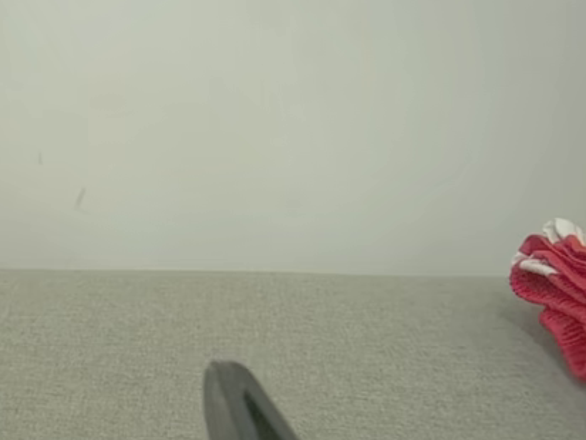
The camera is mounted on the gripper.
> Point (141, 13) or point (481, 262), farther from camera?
point (481, 262)
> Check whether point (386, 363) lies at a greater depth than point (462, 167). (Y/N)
N
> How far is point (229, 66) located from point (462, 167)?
20.3 cm
